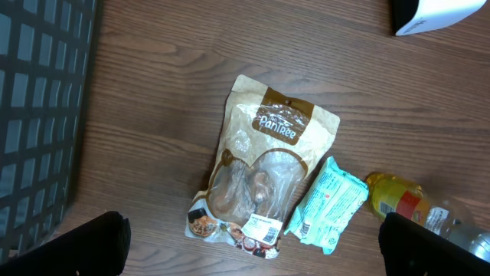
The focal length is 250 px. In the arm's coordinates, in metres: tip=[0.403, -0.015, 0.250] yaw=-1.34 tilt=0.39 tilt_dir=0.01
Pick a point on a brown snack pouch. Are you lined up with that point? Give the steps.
Brown snack pouch: pixel (279, 129)
Where the gripper would land: (229, 150)
Error right in the picture: about 0.068 m
Error up in the picture: about 0.026 m
Picture right, in the arm's axes = (cos(yaw), sin(yaw)) = (cos(-1.34), sin(-1.34)) = (0.229, -0.973)
Picture up, in the arm's axes = (-sin(yaw), cos(yaw)) = (0.973, 0.229)
Move = error right * picture right + error up * picture up = 0.068 * (0.229, -0.973) + 0.026 * (0.973, 0.229) = (0.041, -0.060) m
Target = tip + move = (0.403, -0.015) + (0.041, -0.060) = (0.444, -0.075) m
Length of the move = sqrt(0.041^2 + (-0.060)^2) = 0.073 m
Lined up (within 0.02 m)? 0.073 >= 0.02, so no
